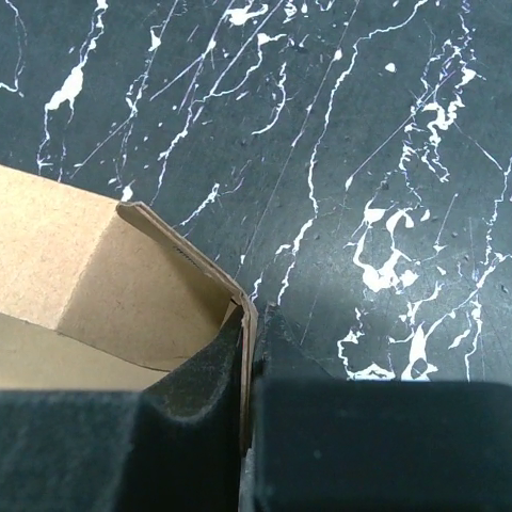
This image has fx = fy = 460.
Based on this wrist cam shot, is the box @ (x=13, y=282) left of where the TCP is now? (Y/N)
Y

